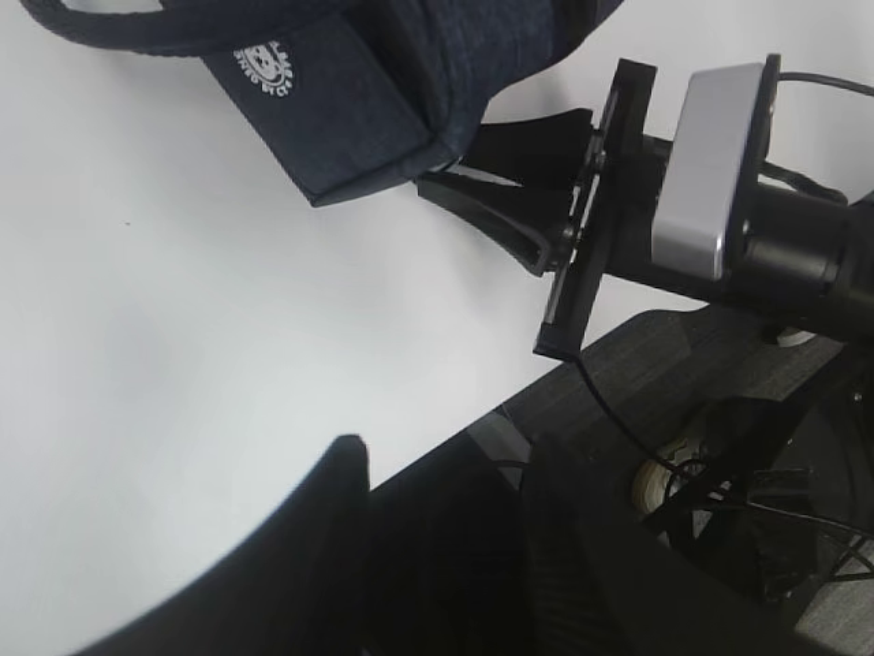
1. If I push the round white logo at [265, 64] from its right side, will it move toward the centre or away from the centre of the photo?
Away from the centre.
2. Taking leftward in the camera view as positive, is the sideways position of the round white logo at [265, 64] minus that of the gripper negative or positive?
Positive.
